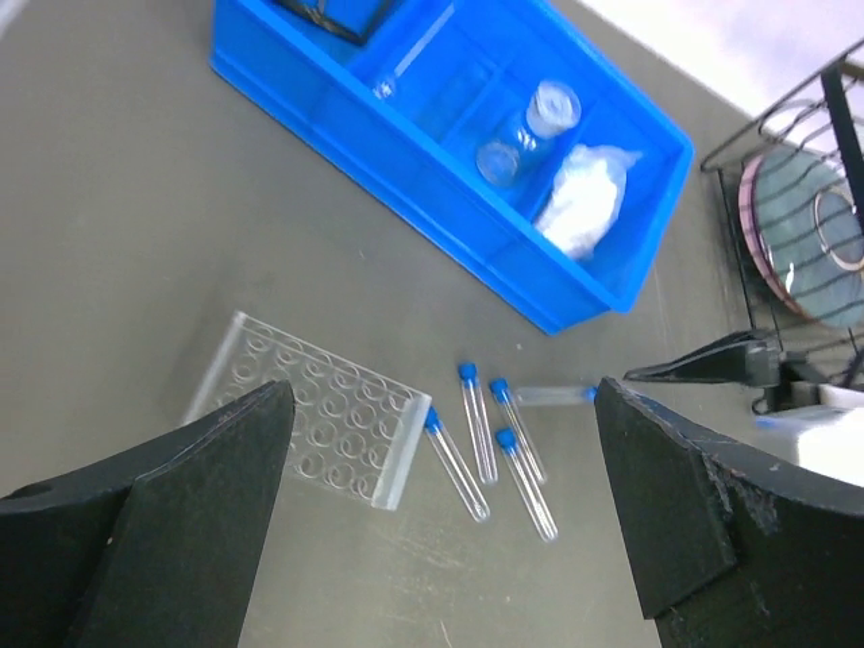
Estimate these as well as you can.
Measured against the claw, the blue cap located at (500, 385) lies right.
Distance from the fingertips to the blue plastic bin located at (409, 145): 239 mm.
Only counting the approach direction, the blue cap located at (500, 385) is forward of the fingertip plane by 141 mm.
